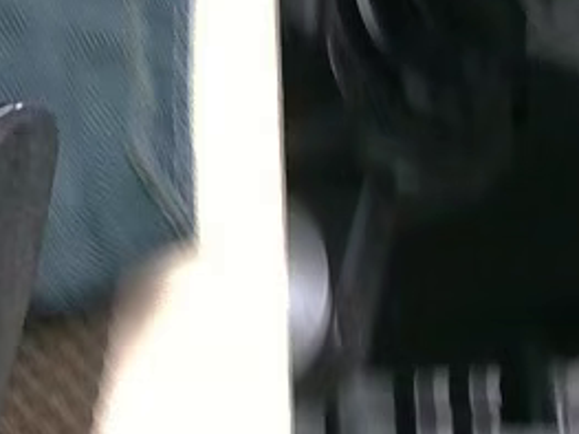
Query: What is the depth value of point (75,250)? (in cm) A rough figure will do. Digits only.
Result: 16
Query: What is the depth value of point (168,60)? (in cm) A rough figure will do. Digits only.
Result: 19
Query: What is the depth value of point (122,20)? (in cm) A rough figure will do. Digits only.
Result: 18
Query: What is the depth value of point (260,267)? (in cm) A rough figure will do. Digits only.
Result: 18
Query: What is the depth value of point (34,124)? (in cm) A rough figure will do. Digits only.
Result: 10
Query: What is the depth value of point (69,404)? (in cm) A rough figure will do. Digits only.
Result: 16
